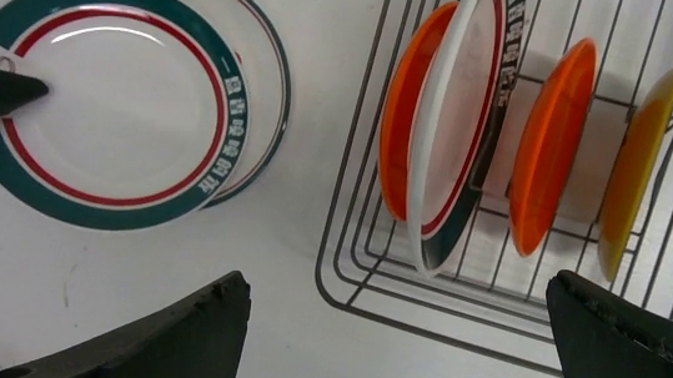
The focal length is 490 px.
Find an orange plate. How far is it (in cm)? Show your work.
Location: (576, 66)
Opposite edges: (515, 244), (584, 39)
Apparent size = √((584 − 515)² + (244 − 39)²) = 216 px
Actual size ≈ 13.4 cm
Distance = focal length × actual size / apparent size = 490 × 13.4 / 216 = 30.4 cm
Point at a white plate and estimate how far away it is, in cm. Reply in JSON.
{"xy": [235, 14], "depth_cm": 41.3}
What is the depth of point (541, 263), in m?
0.411
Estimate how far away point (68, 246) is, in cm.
44.3
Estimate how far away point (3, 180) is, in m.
0.408
